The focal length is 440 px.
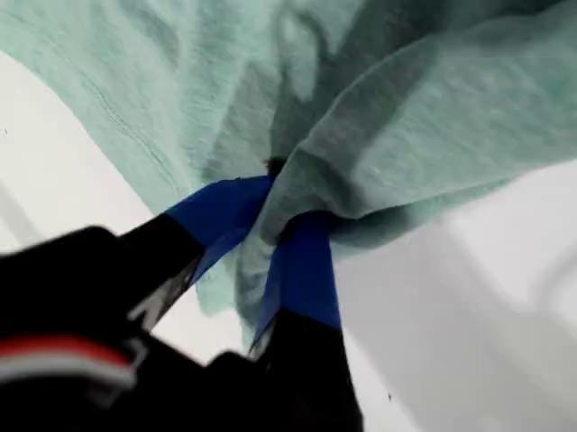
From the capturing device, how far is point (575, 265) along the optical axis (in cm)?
9.8

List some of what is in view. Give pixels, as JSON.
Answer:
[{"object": "tshirt", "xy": [423, 118]}]
